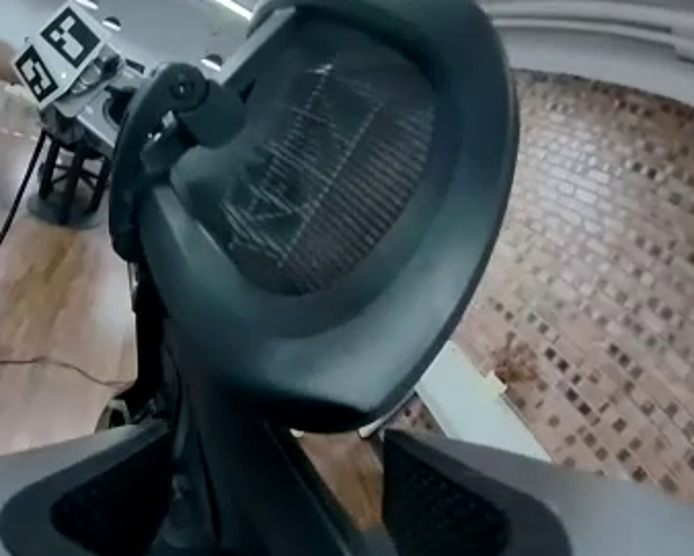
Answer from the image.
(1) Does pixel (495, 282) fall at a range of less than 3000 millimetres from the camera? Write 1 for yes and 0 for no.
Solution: 1
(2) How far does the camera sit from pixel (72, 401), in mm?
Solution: Looks like 816 millimetres.
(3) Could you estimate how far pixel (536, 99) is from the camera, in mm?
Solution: Its depth is about 1653 millimetres.
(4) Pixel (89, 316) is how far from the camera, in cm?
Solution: It's about 115.5 centimetres away.
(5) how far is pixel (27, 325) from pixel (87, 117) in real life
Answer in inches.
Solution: Roughly 51.1 inches.
